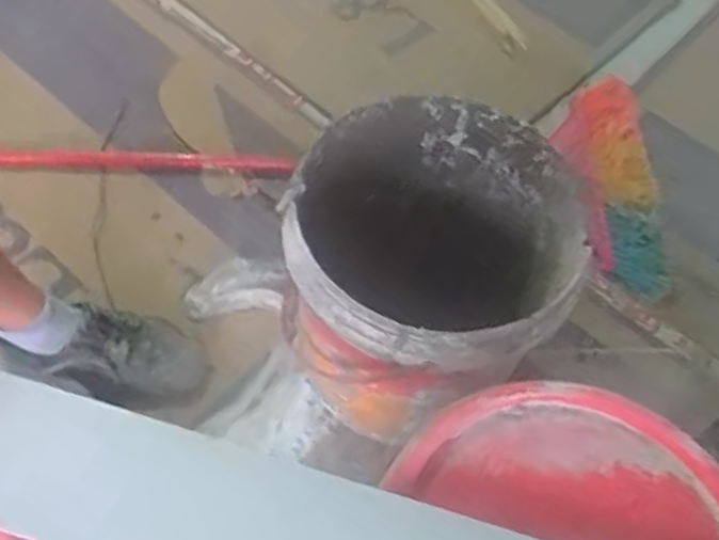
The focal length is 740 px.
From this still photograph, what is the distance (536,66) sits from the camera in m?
1.33

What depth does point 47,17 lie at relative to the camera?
137.6 centimetres

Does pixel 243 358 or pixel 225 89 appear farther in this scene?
pixel 225 89

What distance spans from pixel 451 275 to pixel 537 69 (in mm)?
525

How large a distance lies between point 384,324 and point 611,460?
225 millimetres

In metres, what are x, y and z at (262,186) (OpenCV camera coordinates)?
(-0.153, -0.133, 1.171)

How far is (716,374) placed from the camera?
101.6cm

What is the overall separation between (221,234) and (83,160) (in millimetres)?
268

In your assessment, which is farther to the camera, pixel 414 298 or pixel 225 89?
pixel 225 89

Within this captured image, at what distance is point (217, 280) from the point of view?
3.514ft

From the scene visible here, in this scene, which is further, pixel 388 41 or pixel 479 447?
pixel 388 41

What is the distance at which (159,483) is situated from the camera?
538mm

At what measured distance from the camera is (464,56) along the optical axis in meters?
1.35

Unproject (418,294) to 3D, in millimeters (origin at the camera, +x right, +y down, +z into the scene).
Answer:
(84, 34, 1043)

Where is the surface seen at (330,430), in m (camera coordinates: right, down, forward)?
(-0.039, 0.211, 0.970)

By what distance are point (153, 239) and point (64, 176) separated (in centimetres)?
19.1

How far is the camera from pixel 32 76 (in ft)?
4.24

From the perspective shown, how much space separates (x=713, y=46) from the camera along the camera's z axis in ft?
4.51

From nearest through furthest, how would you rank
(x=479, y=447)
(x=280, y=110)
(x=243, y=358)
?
(x=479, y=447) < (x=243, y=358) < (x=280, y=110)

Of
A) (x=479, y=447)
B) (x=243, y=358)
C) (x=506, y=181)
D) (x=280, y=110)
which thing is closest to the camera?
(x=479, y=447)

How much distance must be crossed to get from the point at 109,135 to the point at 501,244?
0.70m

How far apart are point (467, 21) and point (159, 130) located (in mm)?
603

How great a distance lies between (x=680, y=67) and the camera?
1.40 metres
